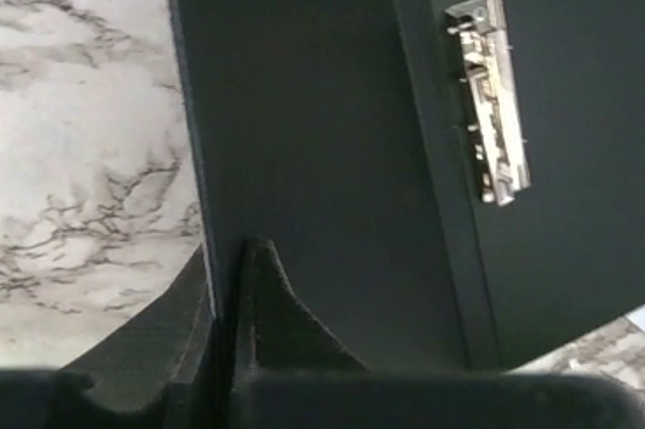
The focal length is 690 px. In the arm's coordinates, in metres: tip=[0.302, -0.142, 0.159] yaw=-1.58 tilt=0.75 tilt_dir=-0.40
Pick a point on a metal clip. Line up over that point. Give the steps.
Metal clip: at (486, 97)
Spot straight below the gripper: (136, 148)
Error right in the image ~ 0.166 m
Error up in the image ~ 0.016 m
Image right, in the arm's axes = (cos(yaw), sin(yaw)) = (cos(-1.58), sin(-1.58)) = (-0.009, -1.000)
Image up, in the arm's axes = (-sin(yaw), cos(yaw)) = (1.000, -0.009)
Move = error right * image right + error up * image up = 0.166 * (-0.009, -1.000) + 0.016 * (1.000, -0.009) = (0.015, -0.166) m
New position = tip + move = (0.302, -0.142) + (0.015, -0.166) = (0.317, -0.308) m
Length of the move = sqrt(0.015**2 + (-0.166)**2) = 0.167 m
Lined up before moving (within 0.02 m)? 0.167 >= 0.02, so no
